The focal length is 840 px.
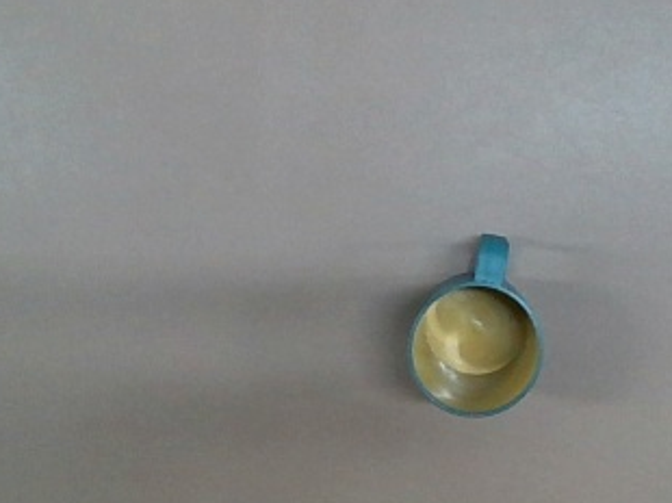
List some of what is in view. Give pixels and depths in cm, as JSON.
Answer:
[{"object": "cup", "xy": [475, 350], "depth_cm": 58.0}]

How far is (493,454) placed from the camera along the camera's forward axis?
1.926 ft

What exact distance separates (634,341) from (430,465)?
0.556ft

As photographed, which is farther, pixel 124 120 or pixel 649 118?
pixel 124 120

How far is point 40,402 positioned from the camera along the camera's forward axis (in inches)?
25.52

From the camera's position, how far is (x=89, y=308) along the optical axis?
63.5 centimetres

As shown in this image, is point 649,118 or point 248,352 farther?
point 248,352

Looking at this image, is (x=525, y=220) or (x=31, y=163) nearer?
(x=525, y=220)

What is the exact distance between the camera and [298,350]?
0.608m

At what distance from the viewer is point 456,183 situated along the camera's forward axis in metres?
0.576

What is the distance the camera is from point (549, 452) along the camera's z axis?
0.579 m

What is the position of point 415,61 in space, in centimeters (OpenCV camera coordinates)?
(5.5, -12.9, 57.5)

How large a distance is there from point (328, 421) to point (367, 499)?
0.064 m

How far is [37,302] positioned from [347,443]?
248 millimetres

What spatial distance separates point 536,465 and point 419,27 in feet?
1.039

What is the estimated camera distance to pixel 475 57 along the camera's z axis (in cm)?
56.7

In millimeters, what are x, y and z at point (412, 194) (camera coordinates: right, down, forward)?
(54, -40, 583)

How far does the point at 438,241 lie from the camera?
58.2 cm
